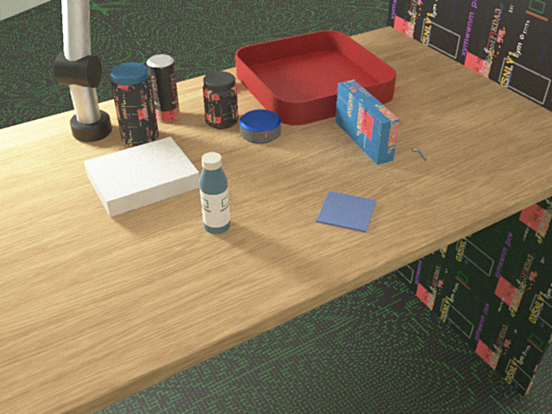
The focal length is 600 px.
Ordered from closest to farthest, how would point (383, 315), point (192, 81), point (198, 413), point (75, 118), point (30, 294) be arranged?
point (30, 294)
point (75, 118)
point (192, 81)
point (198, 413)
point (383, 315)

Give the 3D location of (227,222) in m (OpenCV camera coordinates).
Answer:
(-0.081, 0.026, 0.998)

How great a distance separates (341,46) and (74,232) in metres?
0.848

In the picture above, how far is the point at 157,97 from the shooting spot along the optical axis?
4.060 feet

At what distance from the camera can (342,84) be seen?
1.211m

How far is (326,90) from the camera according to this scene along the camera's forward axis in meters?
1.379

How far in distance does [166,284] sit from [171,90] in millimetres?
480

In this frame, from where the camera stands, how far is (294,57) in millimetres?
1513

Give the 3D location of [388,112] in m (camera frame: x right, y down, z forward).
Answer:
(0.210, -0.176, 1.123)

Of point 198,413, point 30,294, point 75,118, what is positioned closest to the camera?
point 30,294

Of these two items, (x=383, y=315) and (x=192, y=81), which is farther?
(x=383, y=315)

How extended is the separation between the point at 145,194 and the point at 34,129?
14.81 inches

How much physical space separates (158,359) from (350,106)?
2.087ft

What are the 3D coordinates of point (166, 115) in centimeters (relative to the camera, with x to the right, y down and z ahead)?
(-23.1, -19.3, 126.0)

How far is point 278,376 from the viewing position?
5.767ft

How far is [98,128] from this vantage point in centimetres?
120.4

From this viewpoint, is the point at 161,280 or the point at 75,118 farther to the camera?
the point at 75,118

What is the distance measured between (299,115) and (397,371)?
0.905m

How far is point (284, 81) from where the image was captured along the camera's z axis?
1.413 metres

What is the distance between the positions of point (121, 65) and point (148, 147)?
167mm

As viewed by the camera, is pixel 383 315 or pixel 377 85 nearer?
pixel 377 85

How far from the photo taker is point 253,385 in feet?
5.686

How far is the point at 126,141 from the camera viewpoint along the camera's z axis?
119.7 cm
